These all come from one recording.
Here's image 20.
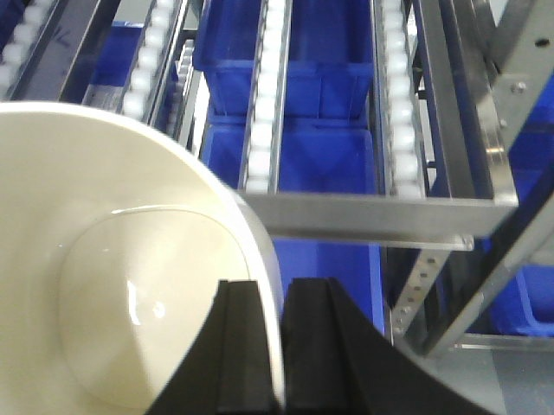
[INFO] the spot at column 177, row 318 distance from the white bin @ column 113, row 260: 0.04 m
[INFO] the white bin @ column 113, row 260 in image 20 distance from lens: 0.18 m
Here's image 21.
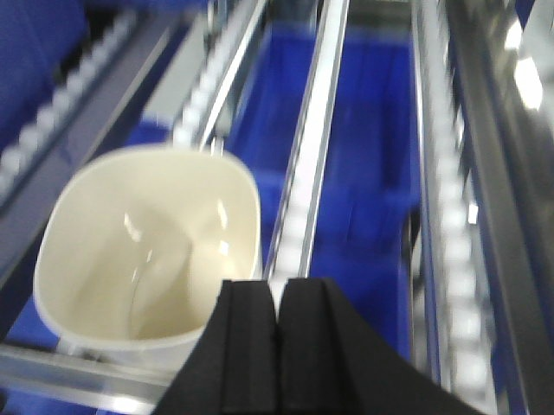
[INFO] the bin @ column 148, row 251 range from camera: 0.37 m
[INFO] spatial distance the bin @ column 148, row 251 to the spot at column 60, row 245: 0.09 m
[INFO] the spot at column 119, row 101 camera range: 0.50 m
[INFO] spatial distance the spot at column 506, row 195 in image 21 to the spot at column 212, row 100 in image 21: 0.35 m
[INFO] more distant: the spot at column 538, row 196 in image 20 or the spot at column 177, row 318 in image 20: the spot at column 538, row 196 in image 20
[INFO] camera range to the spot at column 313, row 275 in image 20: 0.89 m
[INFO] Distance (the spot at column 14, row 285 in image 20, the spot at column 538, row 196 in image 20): 0.59 m
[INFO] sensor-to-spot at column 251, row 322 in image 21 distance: 0.09 m
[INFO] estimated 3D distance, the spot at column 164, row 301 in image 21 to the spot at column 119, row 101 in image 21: 0.26 m
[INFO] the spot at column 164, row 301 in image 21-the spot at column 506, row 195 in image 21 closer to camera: the spot at column 164, row 301 in image 21
